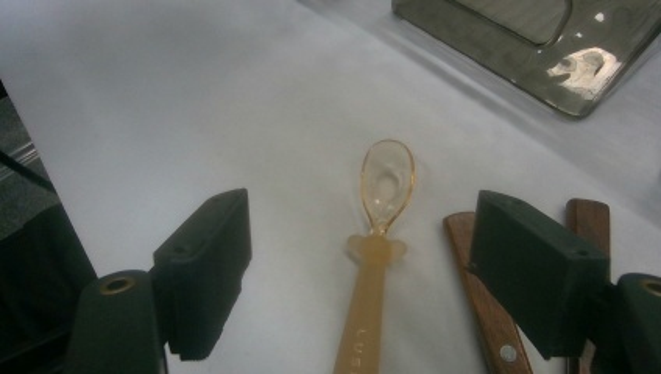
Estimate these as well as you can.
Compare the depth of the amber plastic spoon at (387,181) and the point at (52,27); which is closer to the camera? The amber plastic spoon at (387,181)
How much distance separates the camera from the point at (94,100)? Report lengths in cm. 23.6 centimetres
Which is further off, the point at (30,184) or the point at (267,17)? The point at (30,184)
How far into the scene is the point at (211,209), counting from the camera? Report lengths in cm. 8.6 centimetres
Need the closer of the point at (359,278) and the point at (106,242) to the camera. The point at (359,278)
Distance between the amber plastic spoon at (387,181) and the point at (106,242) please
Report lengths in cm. 15.5 centimetres
